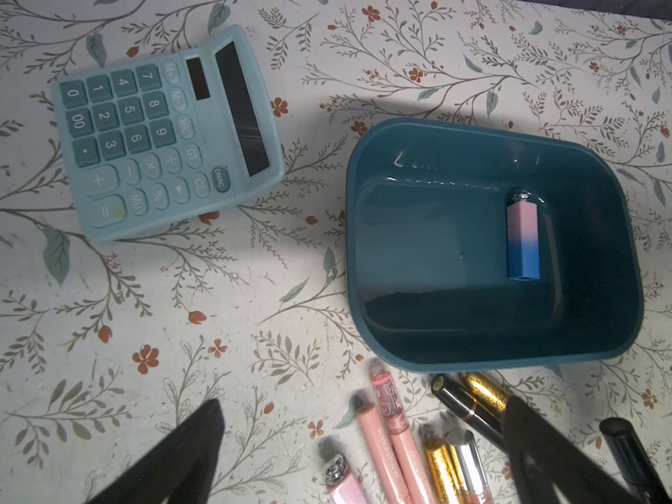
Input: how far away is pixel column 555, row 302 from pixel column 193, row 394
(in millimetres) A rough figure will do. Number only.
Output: 321
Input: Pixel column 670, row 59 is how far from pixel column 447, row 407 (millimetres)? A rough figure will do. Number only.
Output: 560
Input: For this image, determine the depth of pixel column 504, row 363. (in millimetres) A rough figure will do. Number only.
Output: 177
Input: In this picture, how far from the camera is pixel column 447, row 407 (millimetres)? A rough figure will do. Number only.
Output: 221
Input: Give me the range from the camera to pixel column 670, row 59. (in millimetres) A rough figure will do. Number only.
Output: 363
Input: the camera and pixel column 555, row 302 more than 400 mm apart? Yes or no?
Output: No.
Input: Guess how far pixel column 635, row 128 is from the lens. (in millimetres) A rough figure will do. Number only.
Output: 327
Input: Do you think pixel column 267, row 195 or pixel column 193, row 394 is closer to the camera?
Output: pixel column 193, row 394
